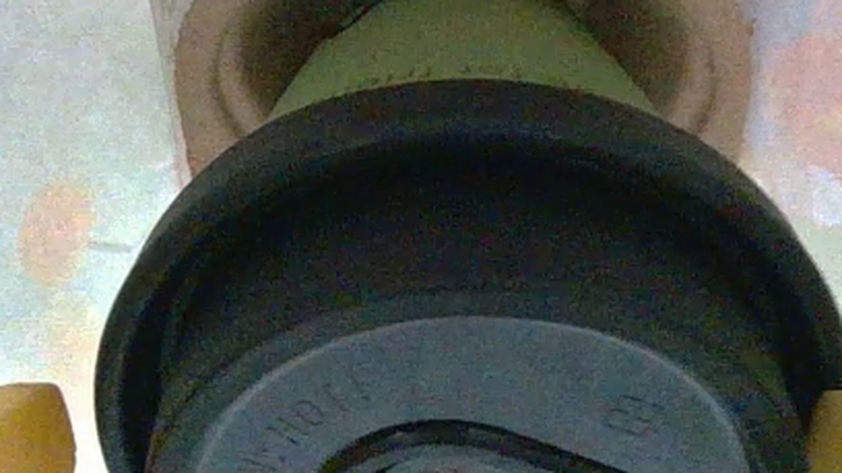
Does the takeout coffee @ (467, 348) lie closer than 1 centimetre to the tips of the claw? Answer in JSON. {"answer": false}
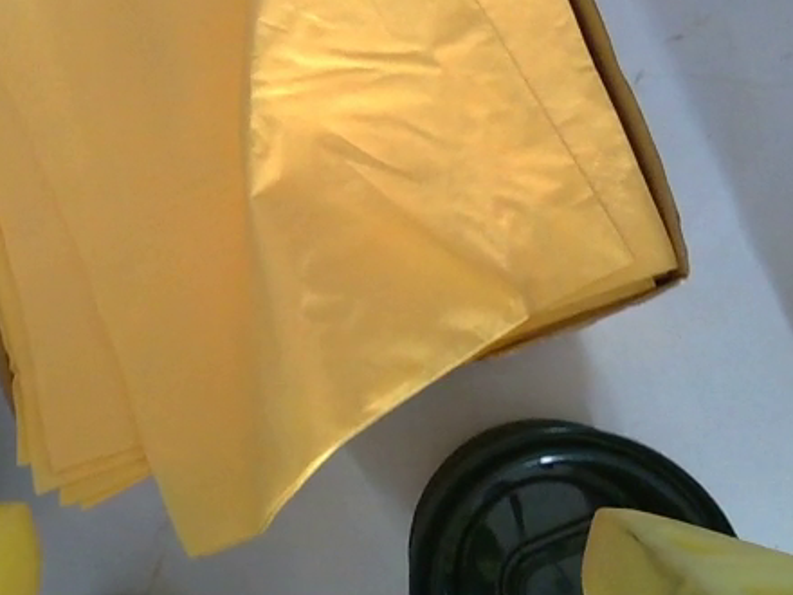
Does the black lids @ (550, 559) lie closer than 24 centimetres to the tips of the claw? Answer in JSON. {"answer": true}
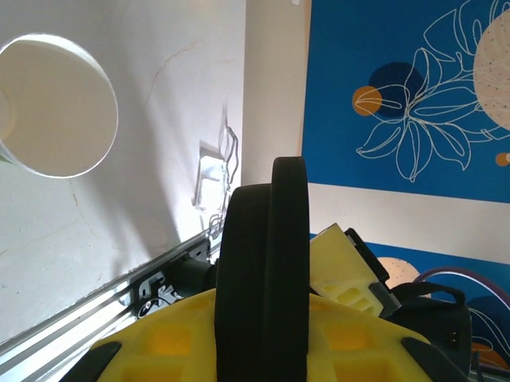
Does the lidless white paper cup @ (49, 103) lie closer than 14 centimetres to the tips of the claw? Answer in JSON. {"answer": false}
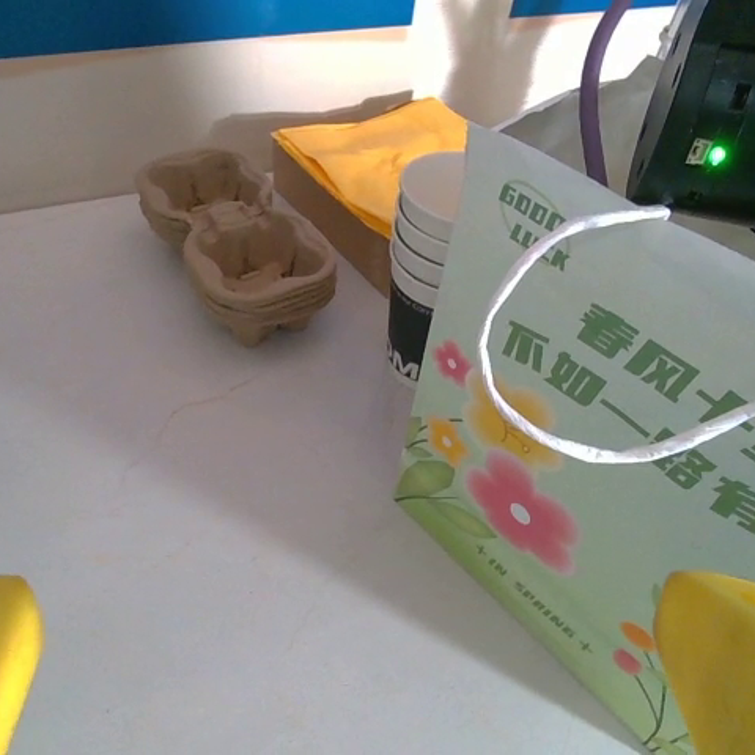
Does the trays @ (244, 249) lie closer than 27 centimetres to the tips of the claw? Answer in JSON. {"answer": false}
